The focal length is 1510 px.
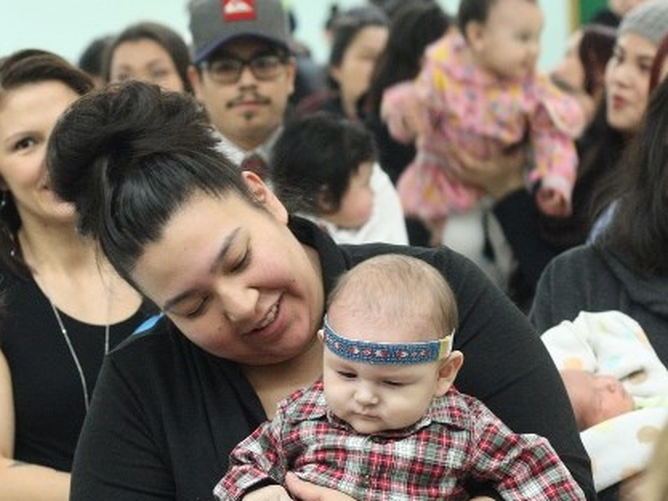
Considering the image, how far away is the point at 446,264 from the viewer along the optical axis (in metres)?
2.14

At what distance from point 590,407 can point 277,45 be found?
2.25 m

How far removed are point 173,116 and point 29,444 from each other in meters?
0.92

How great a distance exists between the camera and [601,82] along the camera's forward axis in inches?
227

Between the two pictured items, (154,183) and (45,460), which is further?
(45,460)

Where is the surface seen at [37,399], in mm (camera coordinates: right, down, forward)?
(-550, 276, 2786)

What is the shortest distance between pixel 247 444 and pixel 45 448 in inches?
37.2

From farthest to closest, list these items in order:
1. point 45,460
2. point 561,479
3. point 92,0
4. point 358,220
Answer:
point 92,0
point 358,220
point 45,460
point 561,479

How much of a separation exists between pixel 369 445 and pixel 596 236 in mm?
1236

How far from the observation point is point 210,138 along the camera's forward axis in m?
2.17

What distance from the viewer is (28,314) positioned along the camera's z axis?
2.85 meters

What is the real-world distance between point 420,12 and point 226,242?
13.1ft

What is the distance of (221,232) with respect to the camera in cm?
206

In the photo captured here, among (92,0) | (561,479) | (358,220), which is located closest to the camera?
(561,479)

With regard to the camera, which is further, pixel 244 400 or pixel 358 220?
pixel 358 220

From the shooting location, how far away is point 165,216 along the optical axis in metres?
2.06

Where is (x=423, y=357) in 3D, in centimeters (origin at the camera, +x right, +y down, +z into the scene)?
(12, 14, 195)

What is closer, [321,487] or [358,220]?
[321,487]

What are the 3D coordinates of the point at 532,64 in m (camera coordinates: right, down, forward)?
(0.60, -0.56, 4.61)

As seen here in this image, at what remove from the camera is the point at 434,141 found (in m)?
4.60

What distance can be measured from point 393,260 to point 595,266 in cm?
102

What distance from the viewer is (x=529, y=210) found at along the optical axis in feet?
14.1

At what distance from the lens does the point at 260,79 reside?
451cm
